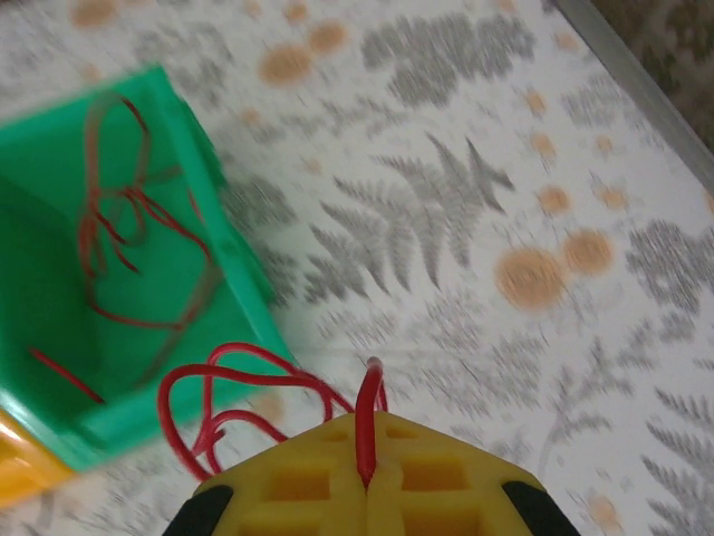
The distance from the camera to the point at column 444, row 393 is 247 millimetres.
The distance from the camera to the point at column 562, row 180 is 286 millimetres.
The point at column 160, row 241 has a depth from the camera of 285 millimetres.
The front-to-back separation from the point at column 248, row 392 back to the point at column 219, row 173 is 51 millimetres.
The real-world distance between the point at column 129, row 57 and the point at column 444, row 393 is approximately 348 millimetres.
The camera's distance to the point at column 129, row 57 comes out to 345 millimetres.
